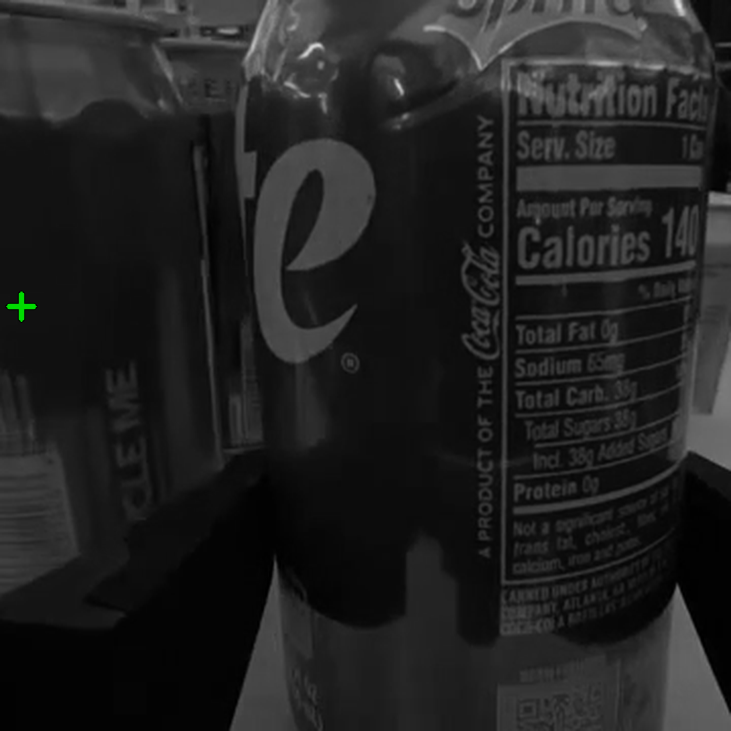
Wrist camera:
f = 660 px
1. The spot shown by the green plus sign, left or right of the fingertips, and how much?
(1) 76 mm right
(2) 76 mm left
2
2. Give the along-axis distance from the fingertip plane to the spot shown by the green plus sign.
11 mm.
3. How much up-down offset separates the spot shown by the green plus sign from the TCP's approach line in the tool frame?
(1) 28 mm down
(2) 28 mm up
2
